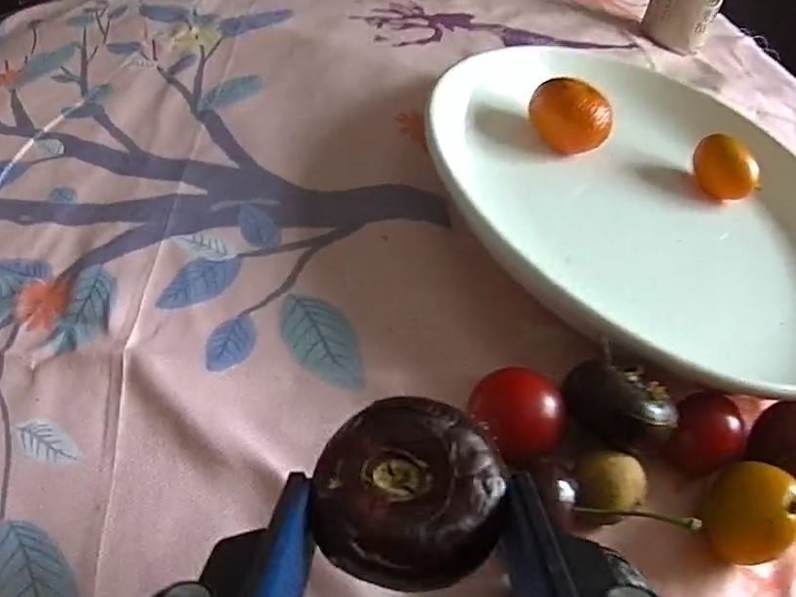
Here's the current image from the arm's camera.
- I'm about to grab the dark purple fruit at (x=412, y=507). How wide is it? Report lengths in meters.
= 0.038
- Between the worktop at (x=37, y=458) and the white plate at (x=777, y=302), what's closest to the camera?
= worktop
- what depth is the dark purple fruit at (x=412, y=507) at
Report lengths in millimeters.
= 110
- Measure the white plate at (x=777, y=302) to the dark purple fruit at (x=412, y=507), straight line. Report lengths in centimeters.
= 24.0
